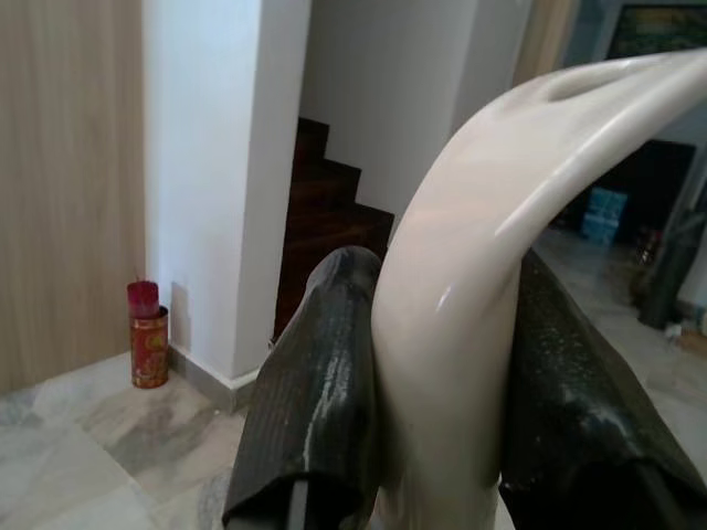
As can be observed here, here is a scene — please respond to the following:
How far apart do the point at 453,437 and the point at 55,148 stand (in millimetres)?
1240

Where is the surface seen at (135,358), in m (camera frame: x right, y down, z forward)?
(-0.599, 0.272, 1.222)

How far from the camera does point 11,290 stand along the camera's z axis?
1078mm

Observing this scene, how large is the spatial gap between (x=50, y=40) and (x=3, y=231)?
0.436 m

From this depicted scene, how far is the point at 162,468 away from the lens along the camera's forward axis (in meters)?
1.017

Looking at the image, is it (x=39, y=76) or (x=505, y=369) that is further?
(x=39, y=76)

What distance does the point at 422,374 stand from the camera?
0.193ft

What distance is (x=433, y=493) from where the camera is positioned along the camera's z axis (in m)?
0.065

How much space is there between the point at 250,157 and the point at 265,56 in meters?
0.207

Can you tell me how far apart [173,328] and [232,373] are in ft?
0.860

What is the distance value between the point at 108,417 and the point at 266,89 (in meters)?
0.900

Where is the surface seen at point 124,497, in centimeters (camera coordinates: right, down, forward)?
(-48.5, 50.3, 94.0)

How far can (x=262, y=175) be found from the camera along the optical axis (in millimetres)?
1003

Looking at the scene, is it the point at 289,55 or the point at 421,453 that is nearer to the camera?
the point at 421,453

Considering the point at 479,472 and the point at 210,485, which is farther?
the point at 210,485

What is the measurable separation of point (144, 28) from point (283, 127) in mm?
458

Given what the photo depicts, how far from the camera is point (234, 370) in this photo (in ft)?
3.892

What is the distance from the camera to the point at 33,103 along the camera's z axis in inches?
38.40

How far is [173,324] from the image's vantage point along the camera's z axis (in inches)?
51.49

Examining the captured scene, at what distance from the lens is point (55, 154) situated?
104.3 centimetres

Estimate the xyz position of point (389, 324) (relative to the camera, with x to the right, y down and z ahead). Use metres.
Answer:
(0.005, 0.009, 0.061)
